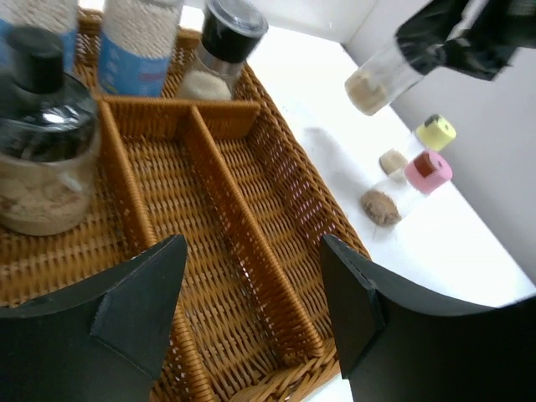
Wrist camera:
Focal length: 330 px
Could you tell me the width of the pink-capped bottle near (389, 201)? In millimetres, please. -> 51 mm
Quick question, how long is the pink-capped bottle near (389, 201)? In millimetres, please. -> 118 mm
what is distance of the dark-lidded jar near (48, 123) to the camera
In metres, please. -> 0.171 m
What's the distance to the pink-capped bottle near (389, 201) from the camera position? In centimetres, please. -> 43.7 cm
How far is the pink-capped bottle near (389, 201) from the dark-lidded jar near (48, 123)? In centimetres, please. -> 39.1 cm
